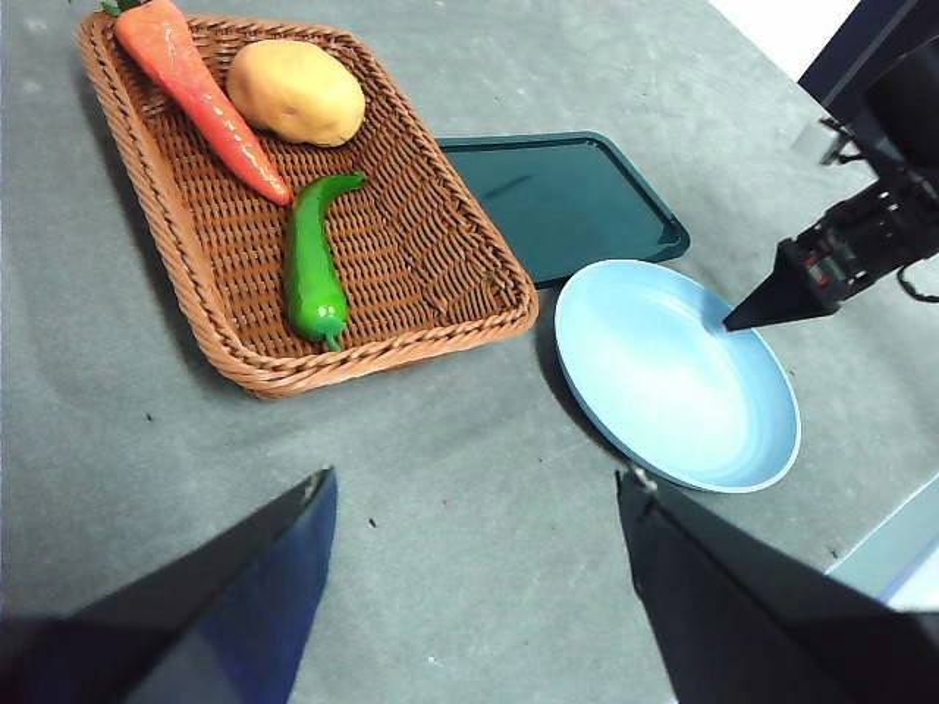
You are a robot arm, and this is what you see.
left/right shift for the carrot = left by 16.5 cm
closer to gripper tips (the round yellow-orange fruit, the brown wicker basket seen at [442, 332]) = the brown wicker basket
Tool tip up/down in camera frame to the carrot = up
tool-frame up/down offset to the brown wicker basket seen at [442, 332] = down by 4.1 cm
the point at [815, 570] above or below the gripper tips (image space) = below
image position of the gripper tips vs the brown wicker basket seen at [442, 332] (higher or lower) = lower
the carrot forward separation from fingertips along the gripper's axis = 31.6 cm
